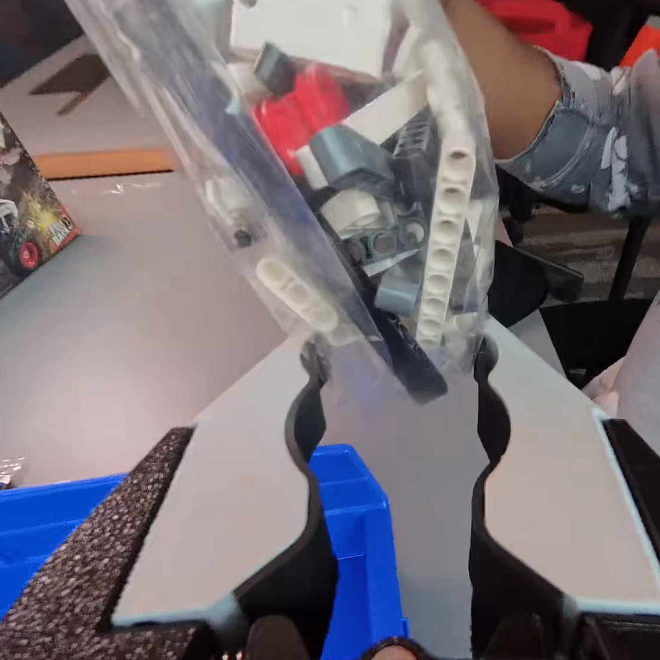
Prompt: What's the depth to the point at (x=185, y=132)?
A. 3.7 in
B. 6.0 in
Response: A

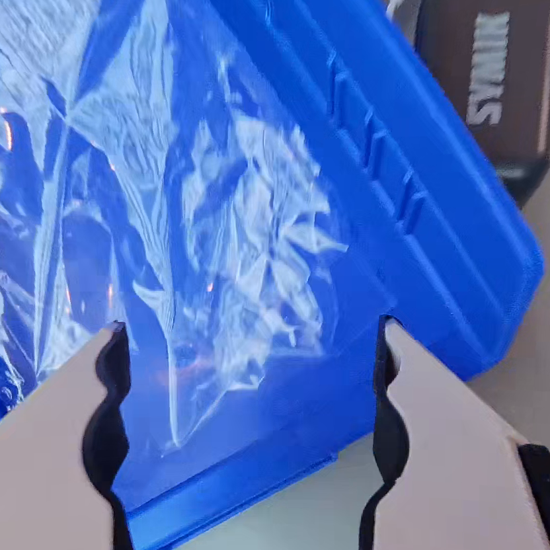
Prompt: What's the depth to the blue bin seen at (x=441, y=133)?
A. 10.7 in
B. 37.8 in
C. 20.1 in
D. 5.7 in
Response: D

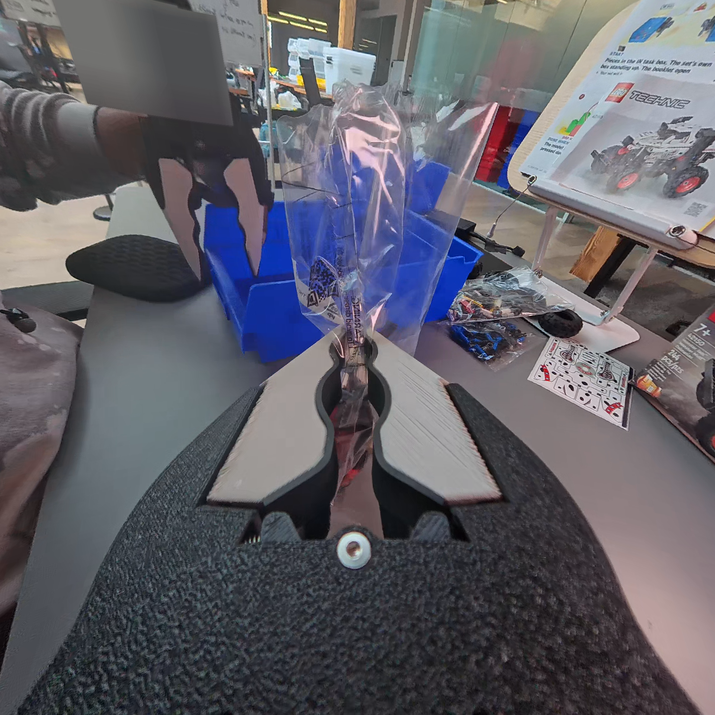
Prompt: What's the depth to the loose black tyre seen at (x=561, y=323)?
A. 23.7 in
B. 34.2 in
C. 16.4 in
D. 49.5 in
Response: C

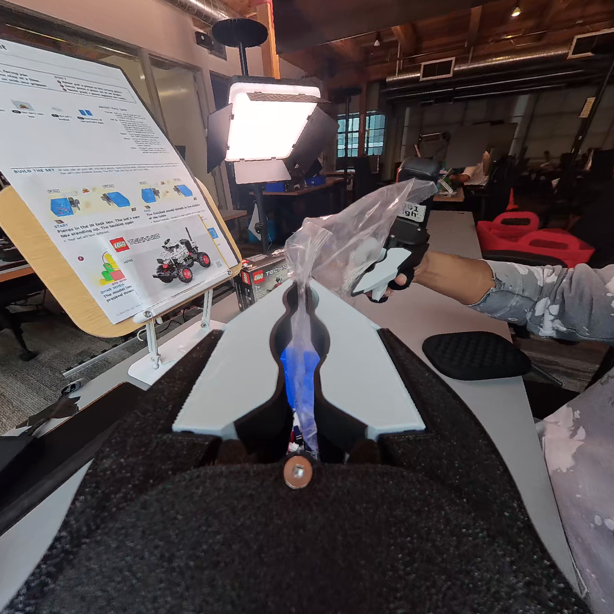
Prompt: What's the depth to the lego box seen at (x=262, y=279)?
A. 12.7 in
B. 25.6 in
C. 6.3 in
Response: B

